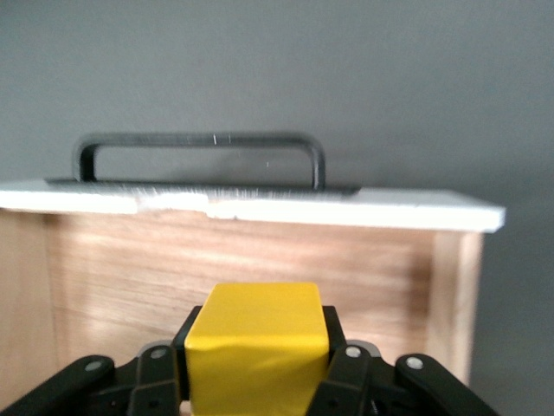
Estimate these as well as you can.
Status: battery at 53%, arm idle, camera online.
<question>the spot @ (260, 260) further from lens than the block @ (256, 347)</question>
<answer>yep</answer>
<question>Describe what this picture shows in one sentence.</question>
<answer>A yellow block sits between black gripper fingers in front of a wooden structure with a white edge, against a plain grey background.</answer>
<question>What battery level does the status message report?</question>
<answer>The battery is at 53%.</answer>
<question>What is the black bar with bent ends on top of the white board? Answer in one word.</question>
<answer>Handle</answer>
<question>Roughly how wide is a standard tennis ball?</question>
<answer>About 6.7 centimetres</answer>
